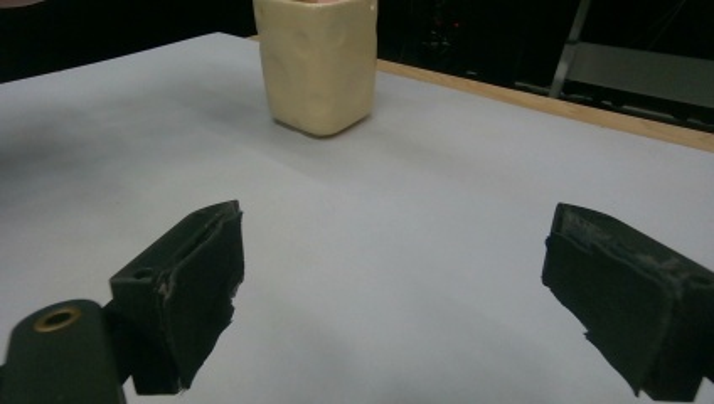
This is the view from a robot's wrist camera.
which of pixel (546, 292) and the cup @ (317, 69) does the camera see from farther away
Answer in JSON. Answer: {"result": "cup @ (317, 69)"}
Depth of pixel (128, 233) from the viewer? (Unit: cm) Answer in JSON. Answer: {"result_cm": 23.5}
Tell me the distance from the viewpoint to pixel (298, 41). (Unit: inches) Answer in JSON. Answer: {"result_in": 10.9}
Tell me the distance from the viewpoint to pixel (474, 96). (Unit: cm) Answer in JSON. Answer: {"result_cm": 40.8}
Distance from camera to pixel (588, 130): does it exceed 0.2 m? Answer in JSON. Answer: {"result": true}
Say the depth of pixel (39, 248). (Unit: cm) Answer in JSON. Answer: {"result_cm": 22.5}
